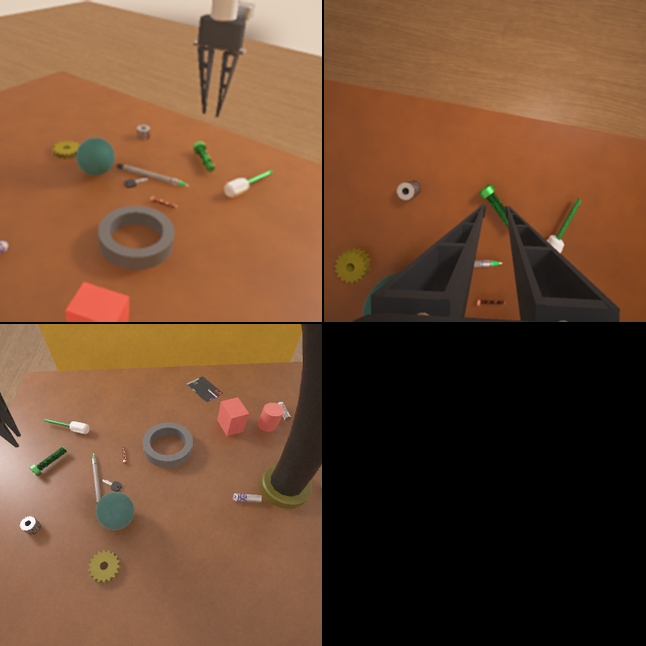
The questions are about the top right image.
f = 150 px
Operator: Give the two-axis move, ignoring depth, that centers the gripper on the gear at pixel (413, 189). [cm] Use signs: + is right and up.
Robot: (-12.6, +0.7)
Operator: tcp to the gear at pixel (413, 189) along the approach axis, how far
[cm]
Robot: 6.5
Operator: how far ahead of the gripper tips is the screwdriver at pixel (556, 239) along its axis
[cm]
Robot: 6.9
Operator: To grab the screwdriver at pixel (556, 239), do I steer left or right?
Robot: right
